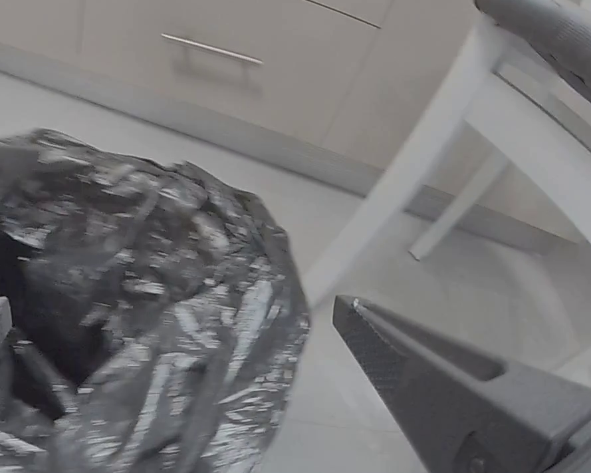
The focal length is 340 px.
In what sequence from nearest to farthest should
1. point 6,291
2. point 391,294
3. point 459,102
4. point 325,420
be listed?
point 6,291
point 459,102
point 325,420
point 391,294

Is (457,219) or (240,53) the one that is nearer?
(240,53)

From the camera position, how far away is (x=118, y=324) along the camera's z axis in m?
0.20

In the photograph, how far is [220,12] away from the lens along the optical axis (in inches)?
16.35

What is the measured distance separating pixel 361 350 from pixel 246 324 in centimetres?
9.7

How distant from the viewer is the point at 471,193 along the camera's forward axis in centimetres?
60.7

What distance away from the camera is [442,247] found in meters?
0.79

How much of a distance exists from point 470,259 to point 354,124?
443 millimetres

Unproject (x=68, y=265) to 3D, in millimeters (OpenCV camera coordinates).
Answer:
(-137, 25, 188)

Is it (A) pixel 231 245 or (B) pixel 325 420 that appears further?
(B) pixel 325 420

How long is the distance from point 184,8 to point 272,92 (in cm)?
19.1

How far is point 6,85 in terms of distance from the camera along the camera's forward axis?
47.6 cm

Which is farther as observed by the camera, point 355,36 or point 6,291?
point 355,36

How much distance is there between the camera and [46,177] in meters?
0.18

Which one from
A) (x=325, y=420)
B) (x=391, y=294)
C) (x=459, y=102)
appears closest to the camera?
(x=459, y=102)

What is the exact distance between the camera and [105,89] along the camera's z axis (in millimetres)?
542

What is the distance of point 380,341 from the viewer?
0.289 feet

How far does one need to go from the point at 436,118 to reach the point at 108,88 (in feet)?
1.87

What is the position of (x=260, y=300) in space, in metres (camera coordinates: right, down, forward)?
(-0.018, 0.035, 0.198)

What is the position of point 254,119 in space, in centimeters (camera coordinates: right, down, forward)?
(-6.2, -19.3, 55.7)

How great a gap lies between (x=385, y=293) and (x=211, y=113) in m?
0.44

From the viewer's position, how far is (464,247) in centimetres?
82.6

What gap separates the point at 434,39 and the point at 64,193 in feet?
1.75
